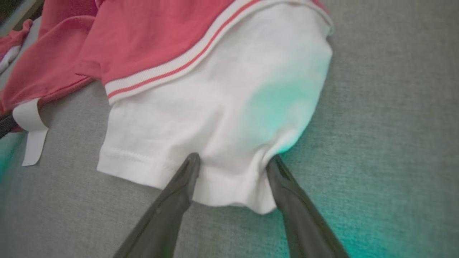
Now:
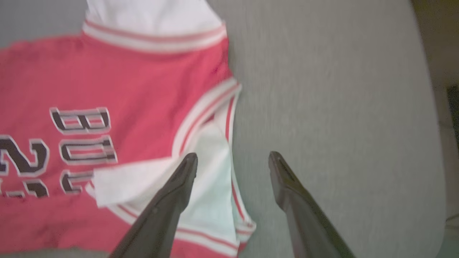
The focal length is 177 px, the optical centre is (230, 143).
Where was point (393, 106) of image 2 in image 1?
out of view
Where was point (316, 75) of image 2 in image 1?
out of view
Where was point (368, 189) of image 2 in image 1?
out of view
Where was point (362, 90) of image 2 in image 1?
out of view
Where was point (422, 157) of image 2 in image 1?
out of view
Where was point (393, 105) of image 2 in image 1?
out of view
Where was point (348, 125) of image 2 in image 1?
out of view
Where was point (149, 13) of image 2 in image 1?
out of view
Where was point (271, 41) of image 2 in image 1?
out of view
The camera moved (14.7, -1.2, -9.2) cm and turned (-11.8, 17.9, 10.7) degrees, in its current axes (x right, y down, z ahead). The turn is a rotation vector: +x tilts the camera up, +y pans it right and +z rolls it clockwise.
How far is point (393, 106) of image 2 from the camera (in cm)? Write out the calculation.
Match in image 1: out of view, so can't triangulate
Depth by eye ≈ 20.6 cm
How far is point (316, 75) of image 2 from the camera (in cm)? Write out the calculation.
Match in image 1: out of view, so can't triangulate
Depth by eye ≈ 20.3 cm
